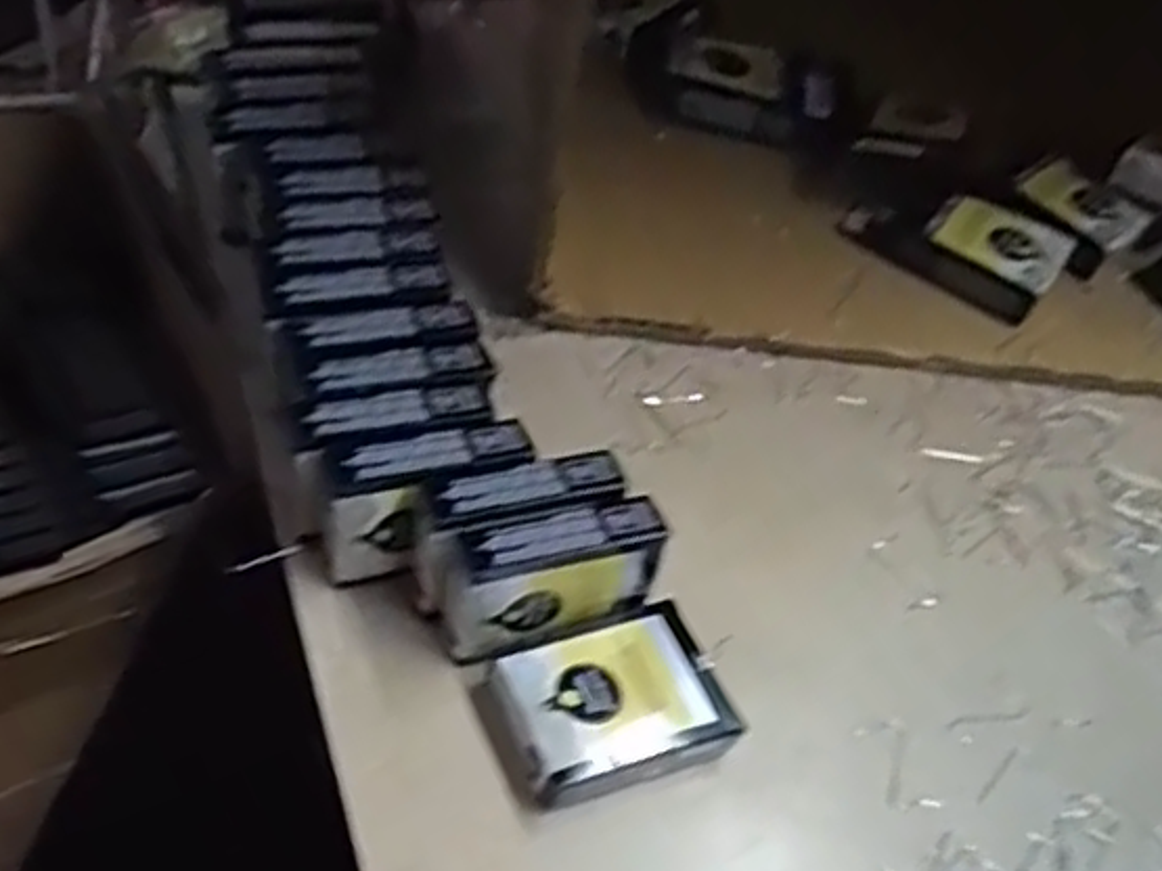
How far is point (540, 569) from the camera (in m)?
0.413
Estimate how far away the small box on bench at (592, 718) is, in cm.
41.9
